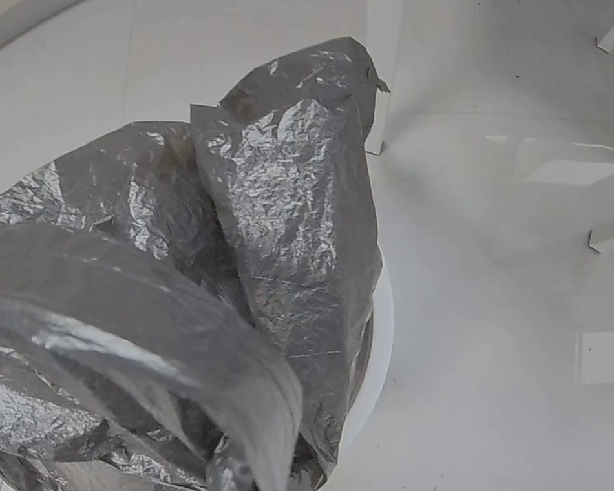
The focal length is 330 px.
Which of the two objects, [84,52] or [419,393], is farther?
[84,52]

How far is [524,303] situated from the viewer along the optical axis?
1.337 ft

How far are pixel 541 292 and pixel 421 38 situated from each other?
15.56 inches

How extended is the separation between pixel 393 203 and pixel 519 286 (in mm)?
197

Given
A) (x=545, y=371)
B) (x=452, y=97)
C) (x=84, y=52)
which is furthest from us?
(x=84, y=52)

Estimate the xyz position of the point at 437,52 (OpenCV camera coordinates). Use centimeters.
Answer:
(20.1, -29.0, 47.6)

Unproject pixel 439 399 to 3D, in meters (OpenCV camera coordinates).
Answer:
(0.176, 0.188, 0.394)

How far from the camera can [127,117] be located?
1.662ft

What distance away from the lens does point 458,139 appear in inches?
17.68

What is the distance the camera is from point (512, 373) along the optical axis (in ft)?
1.290

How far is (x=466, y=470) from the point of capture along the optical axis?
0.376 m

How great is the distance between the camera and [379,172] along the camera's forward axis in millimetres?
451

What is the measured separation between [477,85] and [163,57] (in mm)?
495

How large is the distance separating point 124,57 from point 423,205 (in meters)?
0.568

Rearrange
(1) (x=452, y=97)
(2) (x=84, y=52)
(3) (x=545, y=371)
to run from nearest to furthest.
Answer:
(3) (x=545, y=371)
(1) (x=452, y=97)
(2) (x=84, y=52)

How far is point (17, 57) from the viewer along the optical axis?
58.6cm

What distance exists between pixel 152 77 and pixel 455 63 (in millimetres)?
476

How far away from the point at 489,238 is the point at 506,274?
0.166 ft

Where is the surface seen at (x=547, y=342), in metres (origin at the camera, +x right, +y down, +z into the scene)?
(0.326, 0.112, 0.397)

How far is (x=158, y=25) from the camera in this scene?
0.537 metres

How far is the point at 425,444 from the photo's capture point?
0.385 m

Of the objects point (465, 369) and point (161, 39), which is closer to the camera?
point (465, 369)
